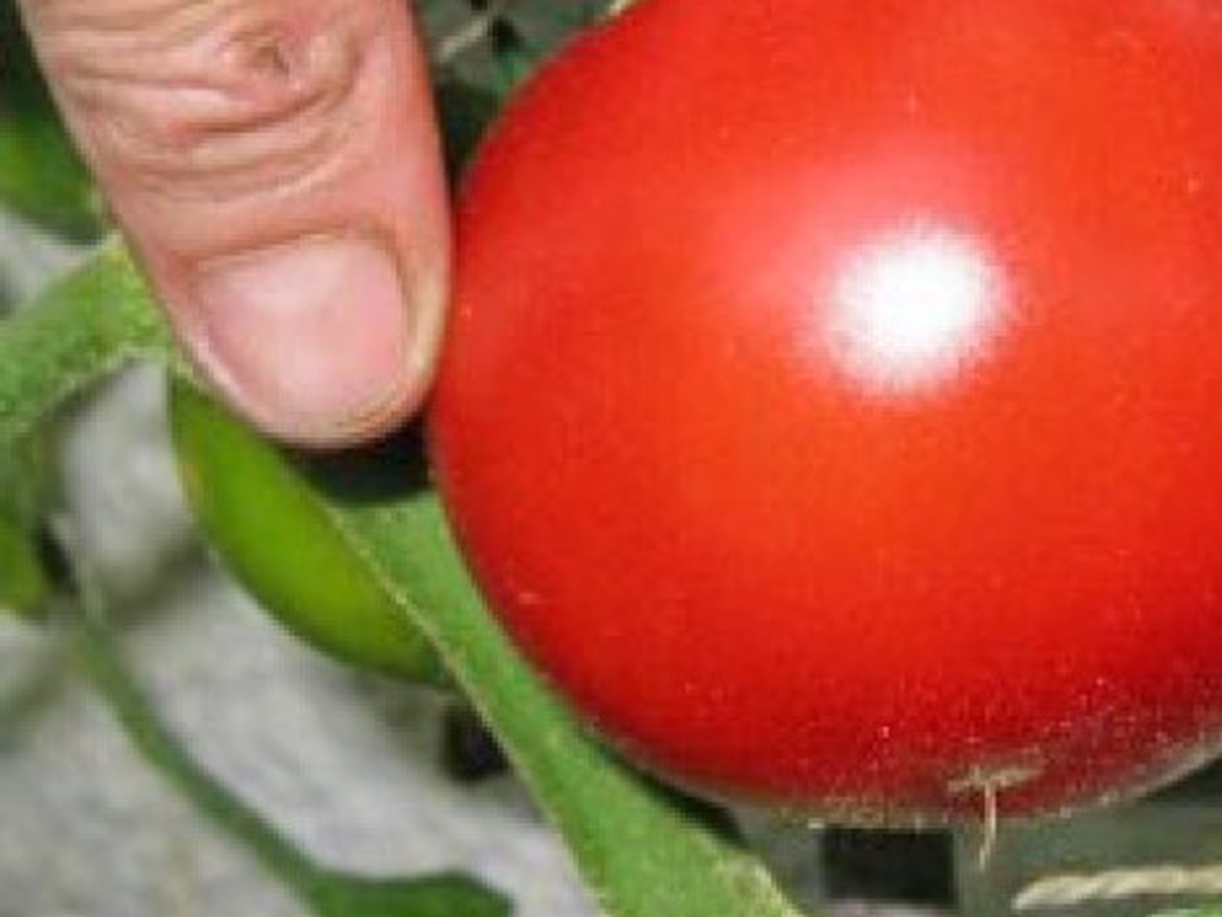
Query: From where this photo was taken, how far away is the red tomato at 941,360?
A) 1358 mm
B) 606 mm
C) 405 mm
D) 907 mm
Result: C) 405 mm
